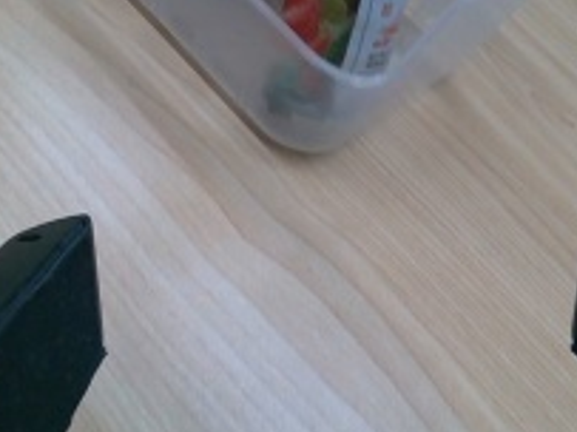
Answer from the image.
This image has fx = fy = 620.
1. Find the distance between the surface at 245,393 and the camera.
0.178 m
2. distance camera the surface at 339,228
0.221 m
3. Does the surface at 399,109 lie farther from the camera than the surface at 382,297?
yes
